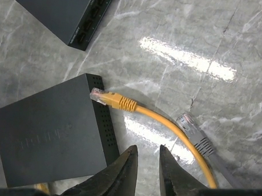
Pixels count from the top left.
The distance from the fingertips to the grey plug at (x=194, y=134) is 7 cm.
